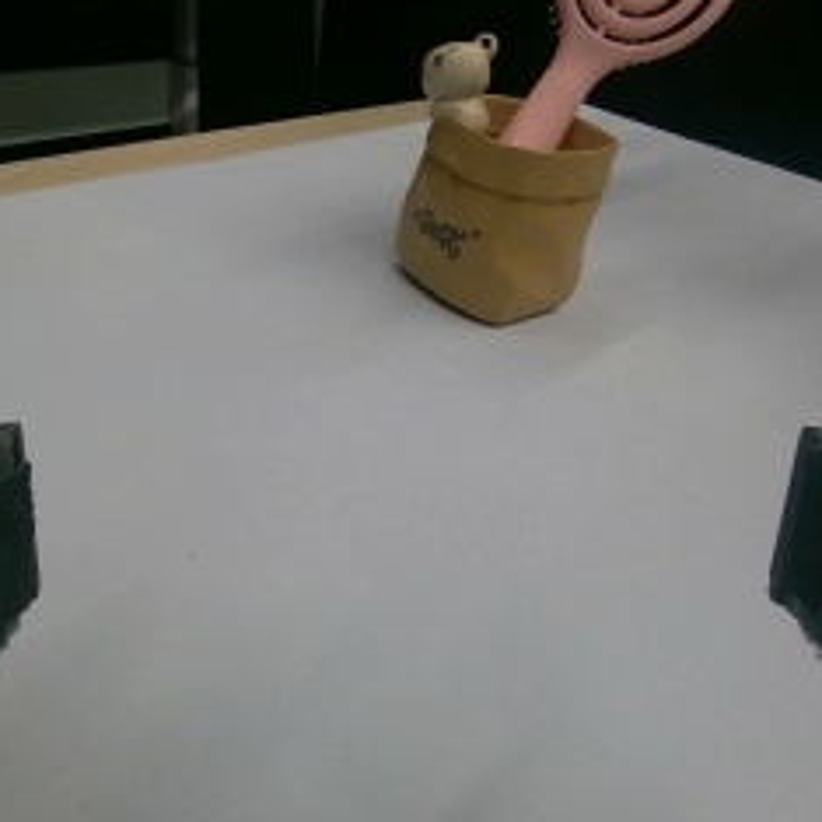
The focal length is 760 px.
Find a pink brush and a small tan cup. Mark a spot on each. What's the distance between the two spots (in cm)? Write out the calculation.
Pink brush: at (631, 22), depth ≈ 30.4 cm
Small tan cup: at (501, 201), depth ≈ 29.8 cm
Difference in the image plane ≈ 9.2 cm
Depth difference = 30.4 - 29.8 = 0.6 cm
Distance = √(difference in the image plane² + depth difference²) = √(9.2² + 0.6²) = 9.2 cm
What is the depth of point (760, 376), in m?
0.33
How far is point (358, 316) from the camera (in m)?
0.33
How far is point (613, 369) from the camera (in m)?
0.32
